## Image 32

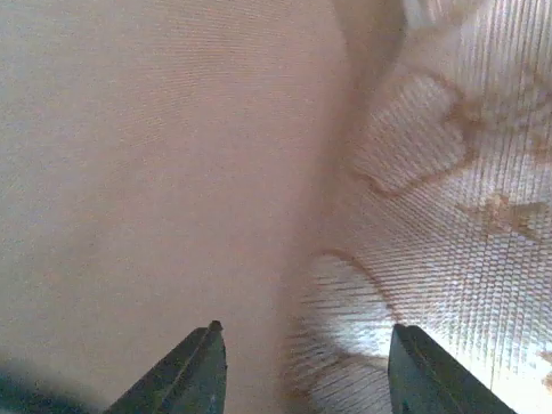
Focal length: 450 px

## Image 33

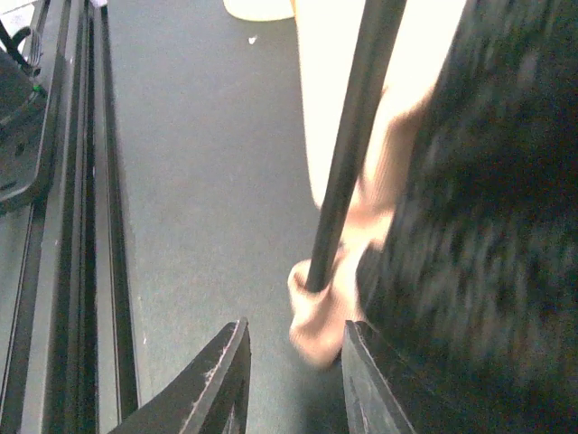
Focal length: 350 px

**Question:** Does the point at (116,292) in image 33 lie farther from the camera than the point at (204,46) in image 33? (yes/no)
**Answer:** No.

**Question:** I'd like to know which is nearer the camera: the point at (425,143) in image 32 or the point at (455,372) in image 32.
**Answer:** The point at (455,372) in image 32.

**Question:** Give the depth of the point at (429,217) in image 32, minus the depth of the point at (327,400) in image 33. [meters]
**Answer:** 0.028 m.

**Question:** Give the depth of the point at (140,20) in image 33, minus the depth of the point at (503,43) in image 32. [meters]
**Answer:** 0.212 m.

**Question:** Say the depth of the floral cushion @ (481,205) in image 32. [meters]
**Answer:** Roughly 0.130 m.

